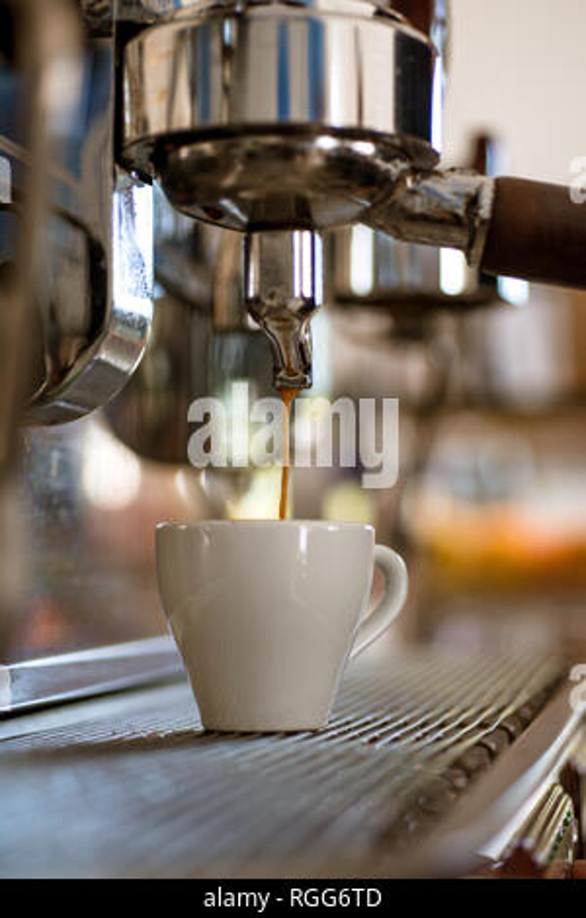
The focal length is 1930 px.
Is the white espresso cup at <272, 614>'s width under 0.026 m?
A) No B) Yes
A) No
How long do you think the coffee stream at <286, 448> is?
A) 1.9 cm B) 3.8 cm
B) 3.8 cm
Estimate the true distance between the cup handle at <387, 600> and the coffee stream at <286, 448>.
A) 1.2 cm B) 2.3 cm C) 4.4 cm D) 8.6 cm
D) 8.6 cm
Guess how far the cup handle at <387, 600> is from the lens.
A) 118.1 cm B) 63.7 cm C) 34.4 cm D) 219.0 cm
B) 63.7 cm
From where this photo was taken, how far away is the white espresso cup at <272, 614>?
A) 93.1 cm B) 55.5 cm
B) 55.5 cm
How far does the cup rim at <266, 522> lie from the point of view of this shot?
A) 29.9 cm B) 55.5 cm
B) 55.5 cm
